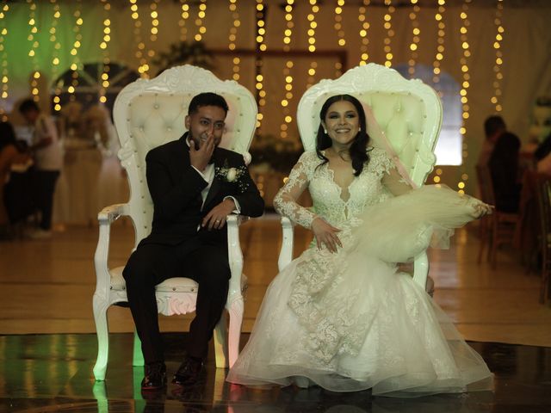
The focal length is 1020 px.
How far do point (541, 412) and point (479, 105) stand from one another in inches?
382

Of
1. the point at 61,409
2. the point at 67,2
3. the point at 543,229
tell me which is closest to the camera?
the point at 61,409

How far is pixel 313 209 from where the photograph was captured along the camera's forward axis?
4.73m

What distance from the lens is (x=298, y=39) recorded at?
13164mm

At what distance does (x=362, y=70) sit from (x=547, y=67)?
8.93m

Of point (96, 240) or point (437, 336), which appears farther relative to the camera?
point (96, 240)

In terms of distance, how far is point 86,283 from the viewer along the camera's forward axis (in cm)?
770

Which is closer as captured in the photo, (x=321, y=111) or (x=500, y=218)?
(x=321, y=111)

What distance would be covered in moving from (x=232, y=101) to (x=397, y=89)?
83 cm

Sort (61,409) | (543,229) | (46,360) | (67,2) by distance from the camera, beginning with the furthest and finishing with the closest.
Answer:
(67,2), (543,229), (46,360), (61,409)

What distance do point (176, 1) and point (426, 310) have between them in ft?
31.0

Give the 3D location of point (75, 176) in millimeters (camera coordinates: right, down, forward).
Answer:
(-2569, -381, 13078)

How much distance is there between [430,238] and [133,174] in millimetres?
1567

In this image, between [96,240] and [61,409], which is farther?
[96,240]

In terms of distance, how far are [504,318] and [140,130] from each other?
2.64 metres

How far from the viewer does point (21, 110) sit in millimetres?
11180

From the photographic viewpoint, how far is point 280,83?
13234 millimetres

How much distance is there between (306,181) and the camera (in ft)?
15.3

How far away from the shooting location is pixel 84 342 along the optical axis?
540cm

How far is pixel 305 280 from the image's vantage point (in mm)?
4352

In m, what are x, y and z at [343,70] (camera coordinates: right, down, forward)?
(0.88, -1.75, 13.17)

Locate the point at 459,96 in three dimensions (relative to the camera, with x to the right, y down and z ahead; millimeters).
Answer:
(2400, -1433, 13305)

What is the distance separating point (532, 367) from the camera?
4.85m
